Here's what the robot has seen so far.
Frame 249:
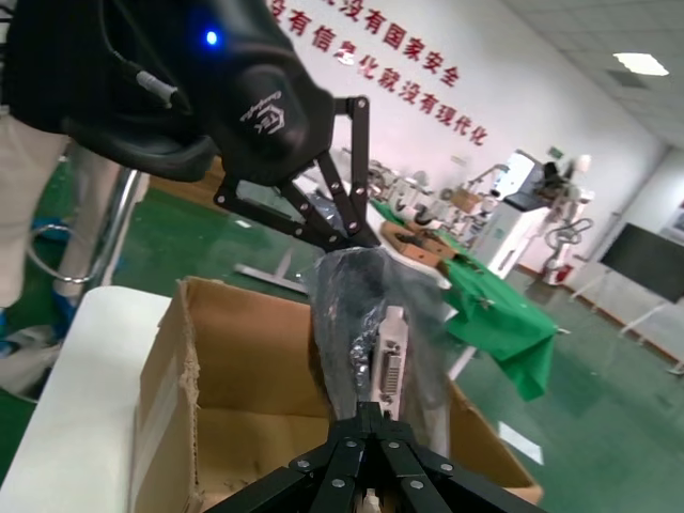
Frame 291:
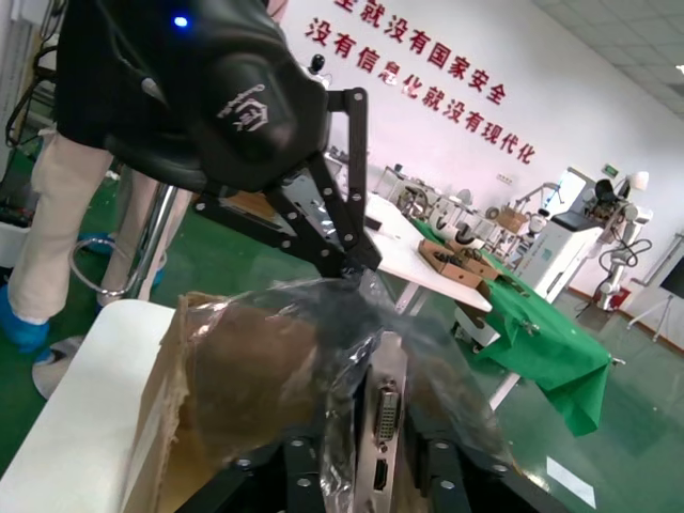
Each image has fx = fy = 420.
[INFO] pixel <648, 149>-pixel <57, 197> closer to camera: Pixel <57, 197>.
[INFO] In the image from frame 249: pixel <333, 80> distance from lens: 20.3 ft.
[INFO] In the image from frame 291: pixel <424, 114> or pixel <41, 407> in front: Pixel <41, 407>.
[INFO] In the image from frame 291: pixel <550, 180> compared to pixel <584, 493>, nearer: Pixel <584, 493>.
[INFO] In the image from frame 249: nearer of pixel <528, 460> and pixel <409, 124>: Pixel <528, 460>.
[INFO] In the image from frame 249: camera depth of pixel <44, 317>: 4.8 ft.
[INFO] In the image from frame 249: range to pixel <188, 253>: 7.8 ft.
